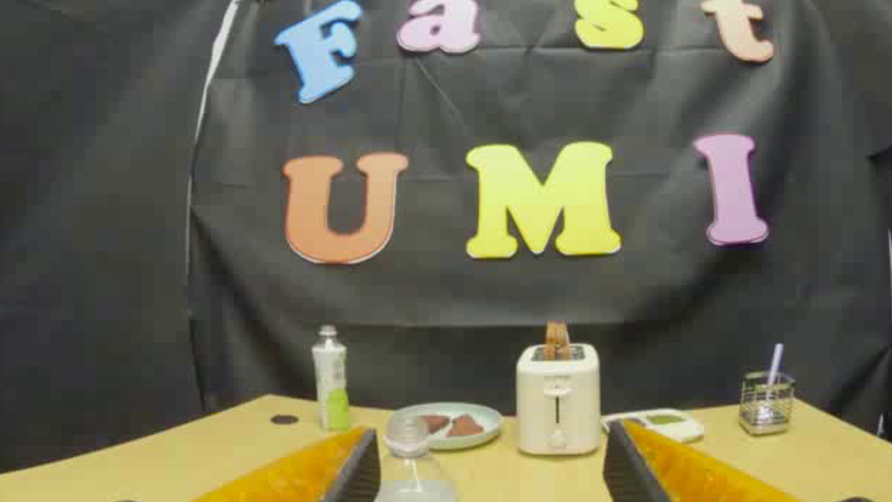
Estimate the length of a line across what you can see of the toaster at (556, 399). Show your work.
Physical size: about 12.1 cm
Endpoints: (516, 399), (600, 399)
Size in pixels = 600 - 516 = 84 px
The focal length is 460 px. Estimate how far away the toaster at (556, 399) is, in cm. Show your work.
Distance from the camera = focal length * physical size / size in pixels = 460 * 12.1 / 84 = 66.3 cm
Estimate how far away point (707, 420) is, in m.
0.720
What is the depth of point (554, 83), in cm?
101.4
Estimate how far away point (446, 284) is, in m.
0.966
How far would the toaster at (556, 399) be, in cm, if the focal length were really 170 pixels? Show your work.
Distance from the camera = focal length * physical size / size in pixels = 170 * 12.1 / 84 = 24.5 cm
